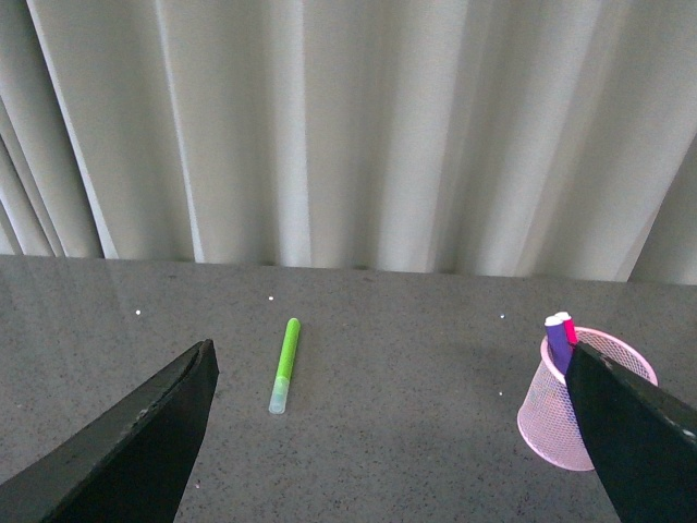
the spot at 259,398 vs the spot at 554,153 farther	The spot at 554,153
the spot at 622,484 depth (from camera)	8 centimetres
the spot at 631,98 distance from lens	54 centimetres
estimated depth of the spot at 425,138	54 centimetres
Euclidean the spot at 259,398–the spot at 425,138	36 centimetres
